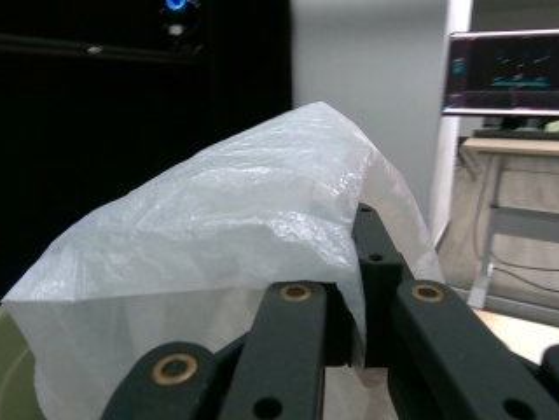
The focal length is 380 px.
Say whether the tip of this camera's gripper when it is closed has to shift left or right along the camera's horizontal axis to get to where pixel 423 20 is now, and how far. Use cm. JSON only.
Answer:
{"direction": "right", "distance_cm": 60.6}

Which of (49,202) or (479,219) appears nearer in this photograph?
(49,202)

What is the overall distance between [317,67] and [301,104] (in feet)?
0.653

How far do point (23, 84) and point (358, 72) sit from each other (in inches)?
52.29

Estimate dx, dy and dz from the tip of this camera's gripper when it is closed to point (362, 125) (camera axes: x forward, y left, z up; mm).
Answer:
(1735, -395, 426)

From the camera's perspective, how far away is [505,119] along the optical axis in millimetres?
1704

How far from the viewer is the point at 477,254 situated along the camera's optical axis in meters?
2.106

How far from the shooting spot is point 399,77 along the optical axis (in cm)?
170.6

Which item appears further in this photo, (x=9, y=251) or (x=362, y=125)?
(x=362, y=125)

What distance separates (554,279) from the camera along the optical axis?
1.828 meters

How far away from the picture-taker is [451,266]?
198.4 cm

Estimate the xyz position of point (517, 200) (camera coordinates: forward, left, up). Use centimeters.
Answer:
(305.2, -200.9, 8.2)

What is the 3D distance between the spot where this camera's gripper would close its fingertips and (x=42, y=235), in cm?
130.4

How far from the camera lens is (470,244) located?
2248mm

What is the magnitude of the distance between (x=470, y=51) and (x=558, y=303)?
1.193 m

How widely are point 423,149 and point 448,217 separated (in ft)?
3.069

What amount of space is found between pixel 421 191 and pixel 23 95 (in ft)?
5.163

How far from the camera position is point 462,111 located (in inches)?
66.16

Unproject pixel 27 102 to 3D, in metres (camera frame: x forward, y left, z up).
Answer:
(1.079, 0.689, 0.295)

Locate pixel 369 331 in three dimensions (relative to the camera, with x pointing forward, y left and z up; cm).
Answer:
(8.2, -2.0, -2.7)

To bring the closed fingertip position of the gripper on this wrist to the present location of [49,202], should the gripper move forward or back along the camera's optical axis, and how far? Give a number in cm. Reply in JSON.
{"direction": "forward", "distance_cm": 107.8}

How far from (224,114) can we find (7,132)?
30.37 inches

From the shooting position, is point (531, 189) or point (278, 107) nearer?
point (278, 107)

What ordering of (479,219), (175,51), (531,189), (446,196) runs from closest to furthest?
(175,51) → (446,196) → (479,219) → (531,189)

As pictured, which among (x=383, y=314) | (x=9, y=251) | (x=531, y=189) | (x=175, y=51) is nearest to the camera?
(x=383, y=314)

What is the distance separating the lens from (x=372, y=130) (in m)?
1.828

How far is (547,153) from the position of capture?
1.259 m
